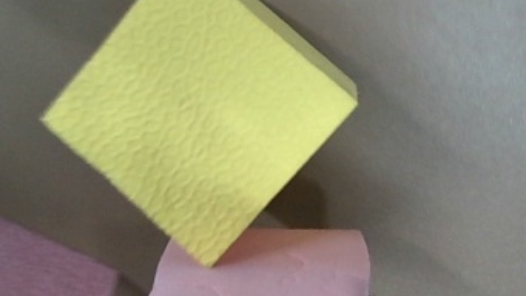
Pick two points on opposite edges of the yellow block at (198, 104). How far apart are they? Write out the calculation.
Actual size: about 6.0 cm
Endpoints: (112, 29), (288, 183)
Apparent size = sqrt((288 - 112)^2 + (183 - 29)^2) = 234 px
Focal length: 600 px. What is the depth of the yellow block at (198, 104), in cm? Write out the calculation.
Distance from the camera = focal length * actual size / apparent size = 600 * 6.0 / 234 = 15.4 cm
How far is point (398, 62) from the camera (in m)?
0.209
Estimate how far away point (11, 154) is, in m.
0.225
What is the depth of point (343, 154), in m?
0.216
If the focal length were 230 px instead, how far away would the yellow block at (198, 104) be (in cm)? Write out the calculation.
Distance from the camera = focal length * actual size / apparent size = 230 * 6.0 / 234 = 5.9 cm
